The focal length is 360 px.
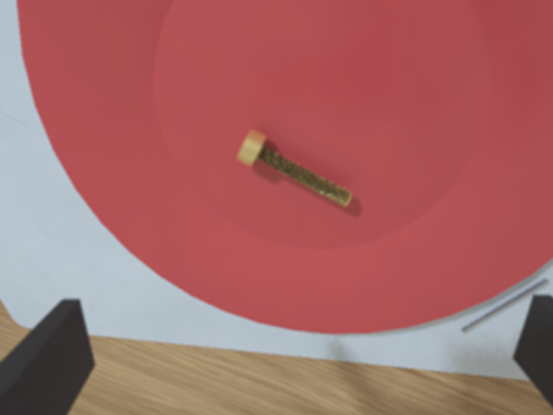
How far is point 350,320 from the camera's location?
7.88 inches

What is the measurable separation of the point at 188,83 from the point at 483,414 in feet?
0.92

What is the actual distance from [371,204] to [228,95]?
0.271 feet

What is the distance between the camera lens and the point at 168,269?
0.671ft

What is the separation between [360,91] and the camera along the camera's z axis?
0.479 ft

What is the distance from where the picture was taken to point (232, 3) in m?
0.14

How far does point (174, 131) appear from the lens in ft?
0.56

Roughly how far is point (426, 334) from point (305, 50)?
0.17 meters

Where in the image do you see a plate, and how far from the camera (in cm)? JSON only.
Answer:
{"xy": [353, 90], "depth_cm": 14.6}

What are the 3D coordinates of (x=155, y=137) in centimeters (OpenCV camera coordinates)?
(-5.8, -3.4, 17.3)

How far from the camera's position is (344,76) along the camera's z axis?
144mm

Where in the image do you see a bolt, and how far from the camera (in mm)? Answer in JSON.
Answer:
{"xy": [298, 173], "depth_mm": 159}

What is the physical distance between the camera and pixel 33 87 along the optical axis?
0.16 m

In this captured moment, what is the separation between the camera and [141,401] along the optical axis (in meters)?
0.32

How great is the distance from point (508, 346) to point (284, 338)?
0.434ft

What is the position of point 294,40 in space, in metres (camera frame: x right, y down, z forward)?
(0.007, -0.065, 0.141)
